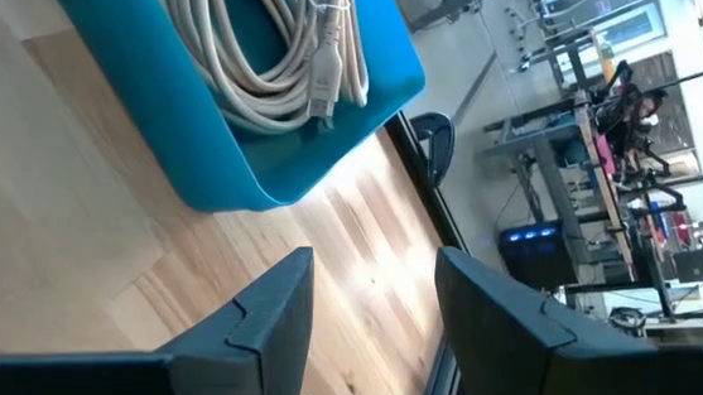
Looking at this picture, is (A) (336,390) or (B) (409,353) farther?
(B) (409,353)

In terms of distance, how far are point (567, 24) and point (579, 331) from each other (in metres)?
4.37

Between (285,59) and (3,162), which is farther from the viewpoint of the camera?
(285,59)

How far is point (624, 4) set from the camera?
11.264 feet

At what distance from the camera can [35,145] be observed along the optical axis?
17.5 cm

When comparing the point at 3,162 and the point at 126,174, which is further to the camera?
the point at 126,174

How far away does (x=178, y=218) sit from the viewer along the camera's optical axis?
22.2 centimetres

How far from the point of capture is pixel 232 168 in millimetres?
188

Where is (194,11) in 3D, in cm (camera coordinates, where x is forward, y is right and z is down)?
(20.3, -7.9, -9.4)

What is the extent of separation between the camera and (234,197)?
0.657ft

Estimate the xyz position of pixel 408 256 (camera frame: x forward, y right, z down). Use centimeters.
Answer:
(41.2, 5.6, 5.9)

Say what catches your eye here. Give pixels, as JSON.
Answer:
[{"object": "bin", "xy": [246, 154]}]

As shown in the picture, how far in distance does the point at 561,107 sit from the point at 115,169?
3.45m

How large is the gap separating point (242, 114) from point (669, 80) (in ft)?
13.65

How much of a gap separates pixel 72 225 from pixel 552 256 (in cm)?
327.0

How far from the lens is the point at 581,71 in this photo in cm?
365.9

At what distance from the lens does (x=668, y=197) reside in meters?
3.11

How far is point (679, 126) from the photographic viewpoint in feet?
10.57
